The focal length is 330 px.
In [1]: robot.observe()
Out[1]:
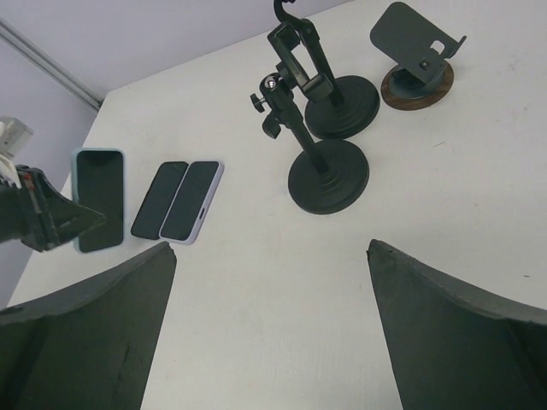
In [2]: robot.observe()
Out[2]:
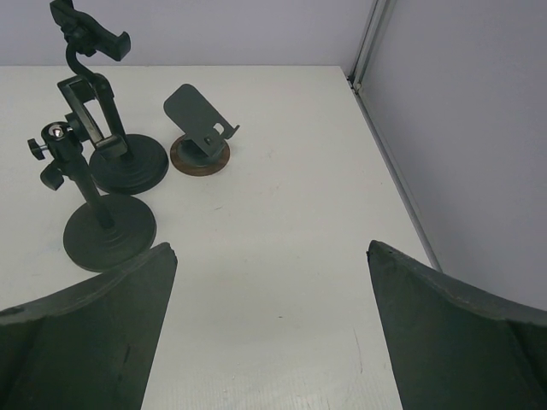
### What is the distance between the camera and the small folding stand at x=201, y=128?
467mm

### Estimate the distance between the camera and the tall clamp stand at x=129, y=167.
482mm

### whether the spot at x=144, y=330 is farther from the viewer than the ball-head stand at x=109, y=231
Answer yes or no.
no

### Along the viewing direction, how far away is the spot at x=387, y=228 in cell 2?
484mm

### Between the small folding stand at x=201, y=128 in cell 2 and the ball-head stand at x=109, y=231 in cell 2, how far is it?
182mm

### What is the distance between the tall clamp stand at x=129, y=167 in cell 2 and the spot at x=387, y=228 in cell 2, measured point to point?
386mm

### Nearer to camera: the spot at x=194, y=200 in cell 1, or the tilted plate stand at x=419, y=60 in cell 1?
the tilted plate stand at x=419, y=60 in cell 1

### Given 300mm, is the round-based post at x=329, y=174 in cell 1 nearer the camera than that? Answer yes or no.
no

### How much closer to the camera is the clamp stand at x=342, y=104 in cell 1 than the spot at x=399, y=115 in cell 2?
121mm

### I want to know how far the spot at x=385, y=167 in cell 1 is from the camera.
425mm

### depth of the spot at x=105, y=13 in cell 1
713mm

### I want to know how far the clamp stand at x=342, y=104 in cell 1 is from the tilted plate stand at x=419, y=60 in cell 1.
117mm

